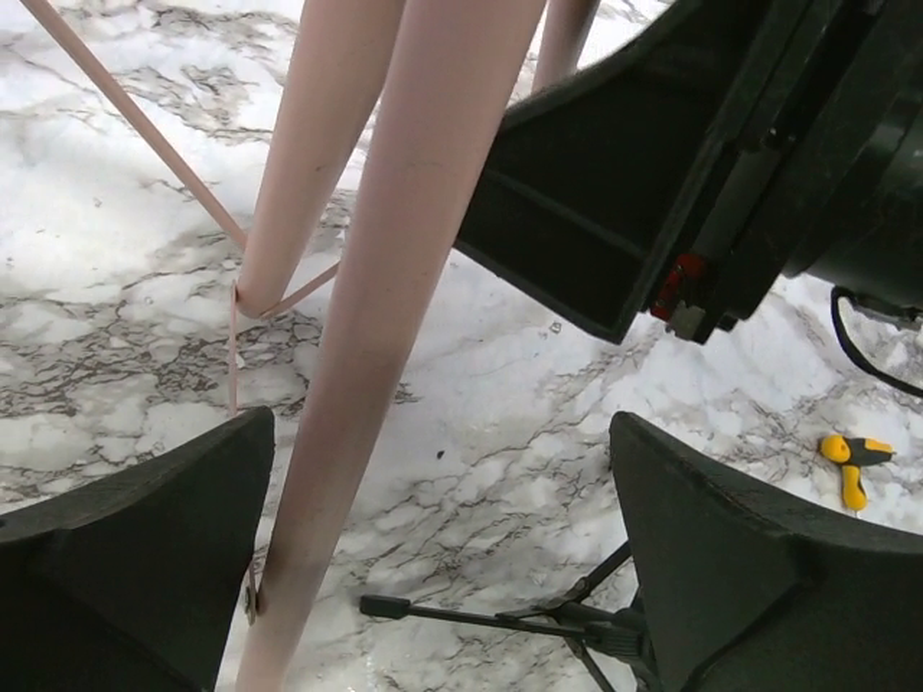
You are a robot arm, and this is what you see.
Going by the photo, to move the screwdriver at (851, 453) to where the pink post at (459, 54) is, would you go right or left? Left
If a person carried the pink post at (459, 54) to the screwdriver at (851, 453), would they be moving it farther from the camera or closer to the camera? Farther
Looking from the pink post at (459, 54) in the image, is the screwdriver at (851, 453) up or down? Down
